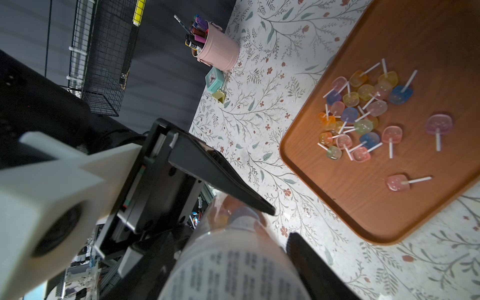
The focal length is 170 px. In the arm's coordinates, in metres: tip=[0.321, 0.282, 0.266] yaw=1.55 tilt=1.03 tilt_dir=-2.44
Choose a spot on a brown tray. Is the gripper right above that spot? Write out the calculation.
Brown tray: at (424, 34)
Where the gripper would land: (353, 211)
Error right in the picture ~ 0.110 m
Error up in the picture ~ 0.214 m
Picture right, in the arm's axes = (cos(yaw), sin(yaw)) = (cos(1.55), sin(1.55)) = (0.021, 1.000)
Picture up, in the arm's axes = (-sin(yaw), cos(yaw)) = (-1.000, 0.021)
Move = error right * picture right + error up * picture up = 0.110 * (0.021, 1.000) + 0.214 * (-1.000, 0.021) = (-0.212, 0.114) m
Goal = tip + move = (0.321, 0.282) + (-0.212, 0.114) = (0.109, 0.396) m
Length of the move = sqrt((-0.212)**2 + 0.114**2) = 0.241 m
Lined up (within 0.02 m)? 0.241 >= 0.02, so no
